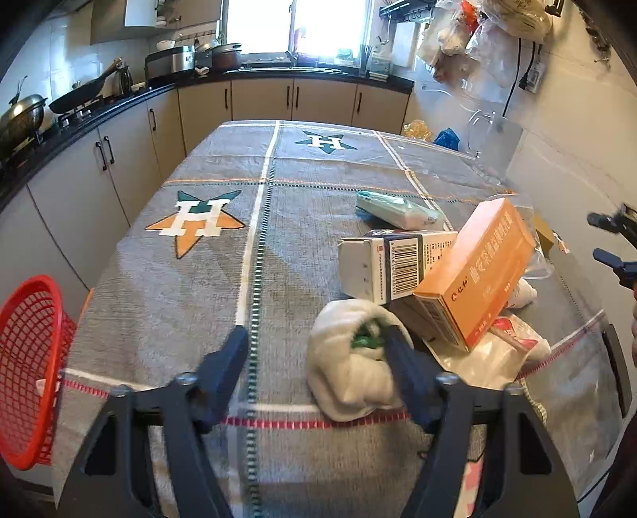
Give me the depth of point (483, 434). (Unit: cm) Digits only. 10
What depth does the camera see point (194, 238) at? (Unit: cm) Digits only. 20
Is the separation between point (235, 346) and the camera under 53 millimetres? no
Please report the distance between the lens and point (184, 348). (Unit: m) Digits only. 0.13
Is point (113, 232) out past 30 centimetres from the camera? yes
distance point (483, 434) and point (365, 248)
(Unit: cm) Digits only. 15
